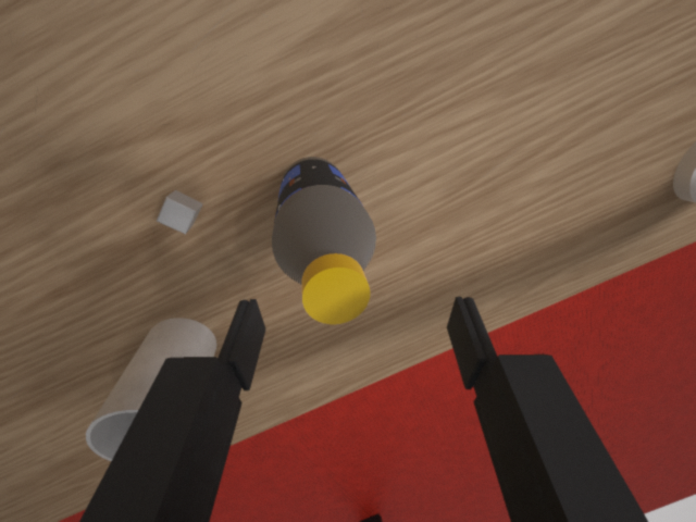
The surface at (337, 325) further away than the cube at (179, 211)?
yes
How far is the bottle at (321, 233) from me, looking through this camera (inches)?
about 5.8 in
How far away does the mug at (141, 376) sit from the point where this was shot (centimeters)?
about 26.2 cm
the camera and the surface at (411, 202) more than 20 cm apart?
yes
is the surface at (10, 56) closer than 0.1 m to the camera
no
